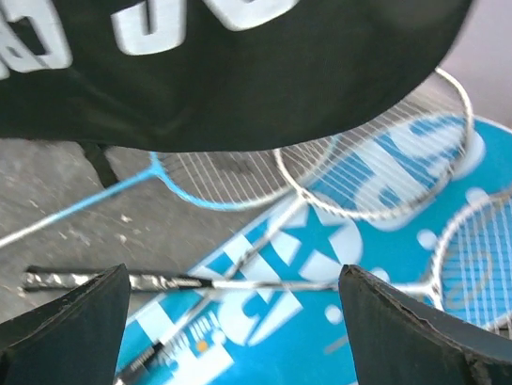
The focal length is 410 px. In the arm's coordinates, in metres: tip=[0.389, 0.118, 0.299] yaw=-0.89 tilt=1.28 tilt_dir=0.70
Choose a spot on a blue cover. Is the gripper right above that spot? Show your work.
Blue cover: pixel (258, 364)
Where the gripper would land: (250, 351)
Offset right in the image: about 0.008 m
Offset up in the image: about -0.013 m
Image right, in the arm's axes = (cos(yaw), sin(yaw)) = (cos(-0.89), sin(-0.89)) = (0.629, -0.777)
Image up, in the arm's axes = (-sin(yaw), cos(yaw)) = (0.777, 0.629)
Move = offset right * image right + offset up * image up = 0.008 * (0.629, -0.777) + (-0.013) * (0.777, 0.629) = (-0.005, -0.014) m
New position = tip + move = (0.389, 0.118) + (-0.005, -0.014) = (0.384, 0.104) m
Distance to move = sqrt((-0.005)^2 + (-0.014)^2) = 0.015 m
Lined up (within 0.02 m)? 0.015 < 0.02, so yes
